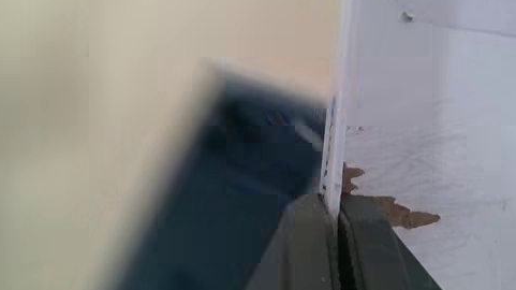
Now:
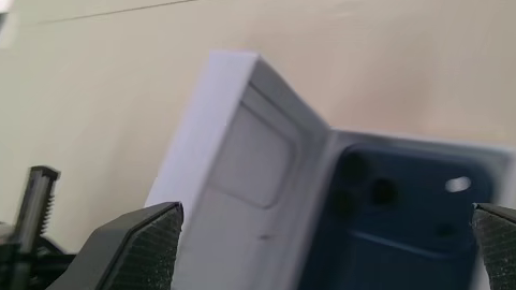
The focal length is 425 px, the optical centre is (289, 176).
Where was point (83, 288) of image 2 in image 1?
on the gripper
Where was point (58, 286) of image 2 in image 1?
on the gripper
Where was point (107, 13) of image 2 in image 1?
out of view
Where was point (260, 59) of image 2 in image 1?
moved
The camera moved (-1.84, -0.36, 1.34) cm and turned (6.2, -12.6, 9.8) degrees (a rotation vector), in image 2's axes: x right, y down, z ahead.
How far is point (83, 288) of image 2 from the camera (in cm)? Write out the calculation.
Same point in image 1: it moves with the camera, so can't triangulate
Depth ≈ 6.2 cm
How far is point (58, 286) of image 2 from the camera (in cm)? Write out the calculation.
Same point in image 1: it moves with the camera, so can't triangulate
Depth ≈ 6.5 cm
